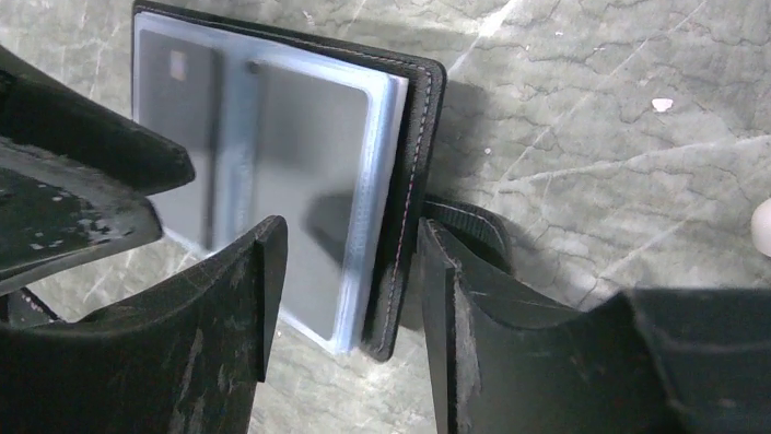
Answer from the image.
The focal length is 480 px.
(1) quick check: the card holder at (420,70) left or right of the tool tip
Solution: right
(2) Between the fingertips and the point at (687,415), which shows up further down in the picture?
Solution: the point at (687,415)
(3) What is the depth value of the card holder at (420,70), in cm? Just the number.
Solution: 14.0
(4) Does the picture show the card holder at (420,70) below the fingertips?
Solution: no
